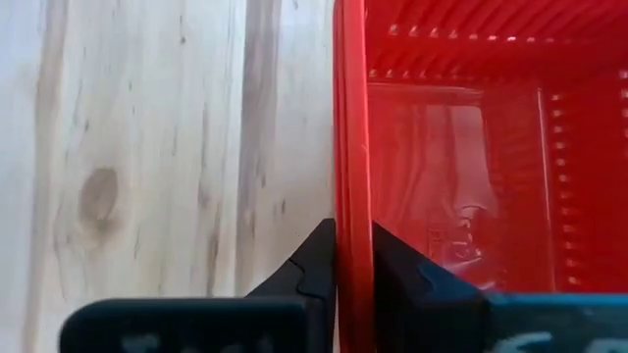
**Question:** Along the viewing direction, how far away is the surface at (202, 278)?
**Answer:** 14.9 centimeters

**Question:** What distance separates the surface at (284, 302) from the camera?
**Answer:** 3.5 centimeters

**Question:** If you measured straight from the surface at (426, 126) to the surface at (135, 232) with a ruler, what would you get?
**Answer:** 14.9 centimeters

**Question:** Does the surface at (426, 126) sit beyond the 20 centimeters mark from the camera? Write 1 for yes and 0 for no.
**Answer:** 0

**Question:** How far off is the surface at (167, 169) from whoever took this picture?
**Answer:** 15.2 centimeters

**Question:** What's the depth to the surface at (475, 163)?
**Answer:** 15.7 centimeters

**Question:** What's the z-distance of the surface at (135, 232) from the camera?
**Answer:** 15.0 centimeters

